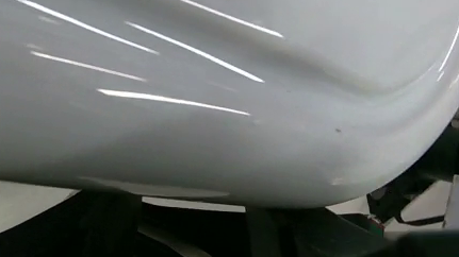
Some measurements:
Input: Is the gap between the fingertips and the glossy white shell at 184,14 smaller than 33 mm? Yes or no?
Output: no
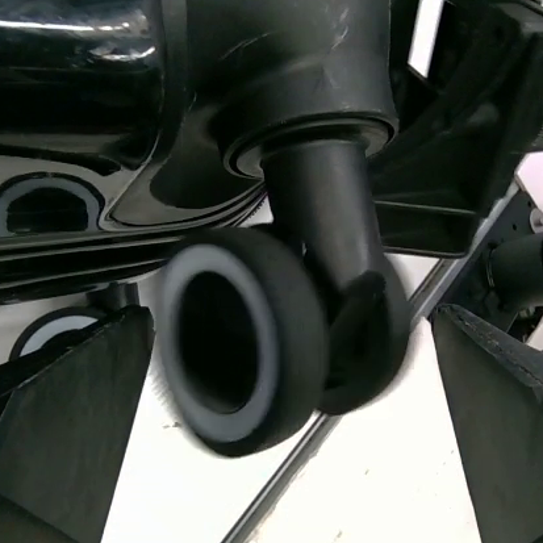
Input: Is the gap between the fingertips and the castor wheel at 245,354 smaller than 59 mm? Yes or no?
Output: yes
